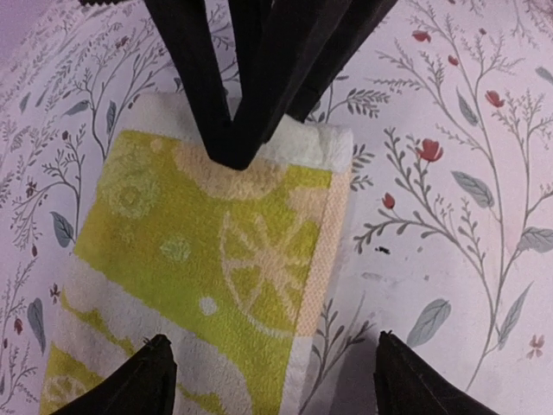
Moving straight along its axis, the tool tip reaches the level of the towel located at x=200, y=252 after 1.2 in.
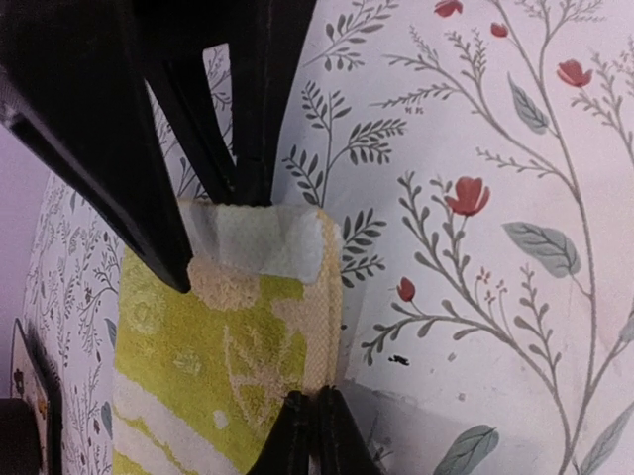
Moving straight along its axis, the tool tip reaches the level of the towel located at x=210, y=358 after 0.8 in.
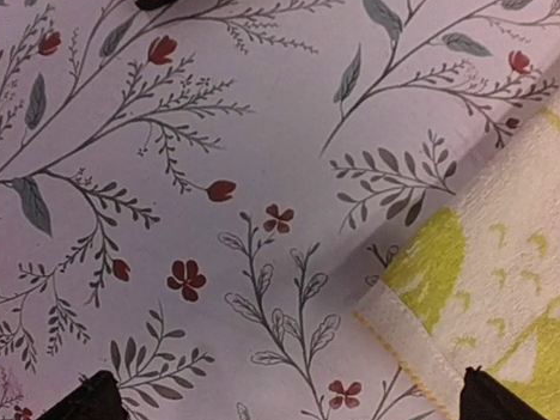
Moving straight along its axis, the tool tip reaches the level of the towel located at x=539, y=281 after 1.9 in.
